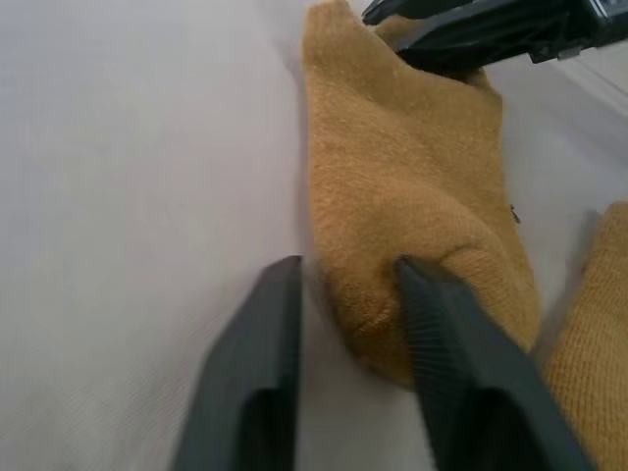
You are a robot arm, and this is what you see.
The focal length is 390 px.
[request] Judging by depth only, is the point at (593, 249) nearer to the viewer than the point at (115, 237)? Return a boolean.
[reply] False
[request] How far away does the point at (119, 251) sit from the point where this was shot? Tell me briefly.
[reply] About 0.10 m.
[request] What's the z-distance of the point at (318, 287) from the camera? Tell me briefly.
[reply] Looks like 0.10 m.
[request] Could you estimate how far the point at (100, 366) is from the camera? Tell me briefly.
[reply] Around 0.08 m.
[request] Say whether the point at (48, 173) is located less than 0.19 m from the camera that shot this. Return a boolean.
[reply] True
